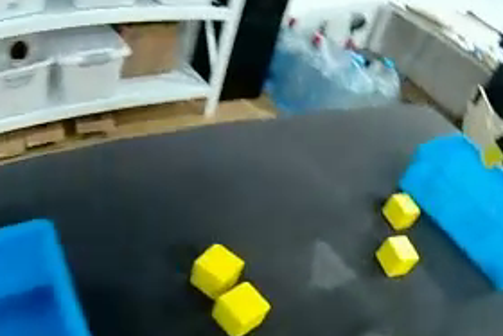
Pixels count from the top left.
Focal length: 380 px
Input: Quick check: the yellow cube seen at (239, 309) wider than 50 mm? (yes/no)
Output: No
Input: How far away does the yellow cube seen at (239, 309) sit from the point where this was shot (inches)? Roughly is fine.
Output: 11 in
